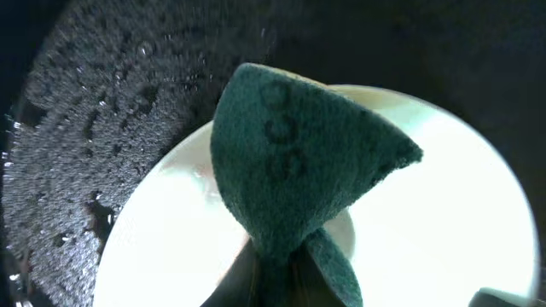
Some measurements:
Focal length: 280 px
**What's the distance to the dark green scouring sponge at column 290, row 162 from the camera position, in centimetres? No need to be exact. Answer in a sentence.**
The distance between the lens and the dark green scouring sponge at column 290, row 162 is 7 centimetres.

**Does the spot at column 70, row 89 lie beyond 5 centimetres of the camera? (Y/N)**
Y

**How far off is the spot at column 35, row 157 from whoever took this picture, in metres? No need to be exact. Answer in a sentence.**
The spot at column 35, row 157 lies at roughly 0.11 metres from the camera.

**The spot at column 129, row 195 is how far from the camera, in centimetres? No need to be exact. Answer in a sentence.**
The z-distance from the camera to the spot at column 129, row 195 is 12 centimetres.

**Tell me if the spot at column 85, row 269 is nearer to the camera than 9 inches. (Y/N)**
Y

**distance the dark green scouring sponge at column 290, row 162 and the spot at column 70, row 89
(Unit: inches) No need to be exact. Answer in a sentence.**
As the crow flies, the dark green scouring sponge at column 290, row 162 to the spot at column 70, row 89 is 4 inches.

